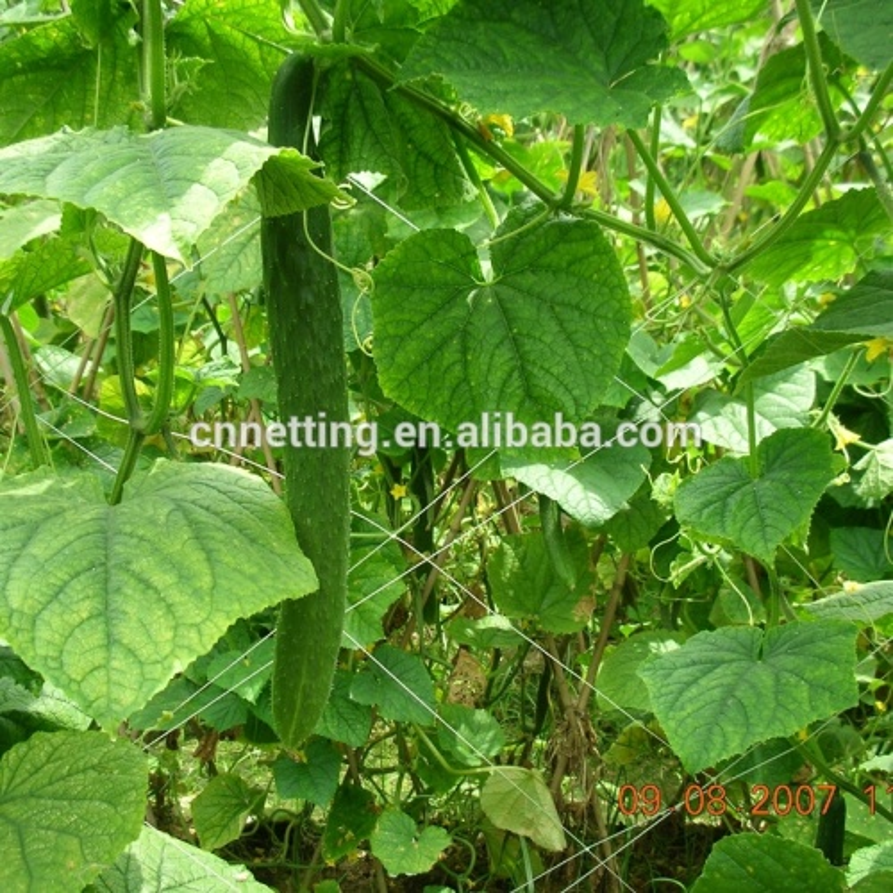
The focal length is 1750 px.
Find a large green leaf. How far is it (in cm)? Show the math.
Position in the image: (500, 324)
Edge pixels: (375, 338), (627, 308)
Span in pixels = sqrt((627 - 375)^2 + (338 - 308)^2) = 254 px
True span ≈ 13.8 cm
Distance from the camera = focal length * true span / span in pixels = 1750 * 13.8 / 254 = 95.1 cm
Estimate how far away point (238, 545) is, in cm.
80.2
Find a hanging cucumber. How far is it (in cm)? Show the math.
Position in the image: (309, 397)
Edge pixels: (299, 54), (315, 724)
Span in pixels = sqrt((315 - 299)^2 + (724 - 54)^2) = 670 px
True span ≈ 33.8 cm
Distance from the camera = focal length * true span / span in pixels = 1750 * 33.8 / 670 = 88.3 cm
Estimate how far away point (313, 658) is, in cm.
88.5
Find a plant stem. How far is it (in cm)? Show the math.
Position in the image: (522, 170)
Edge pixels: (358, 63), (704, 277)
Span in pixels = sqrt((704 - 358)^2 + (277 - 63)^2) = 407 px
True span ≈ 22.0 cm
Distance from the camera = focal length * true span / span in pixels = 1750 * 22.0 / 407 = 94.6 cm
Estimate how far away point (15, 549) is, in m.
0.776
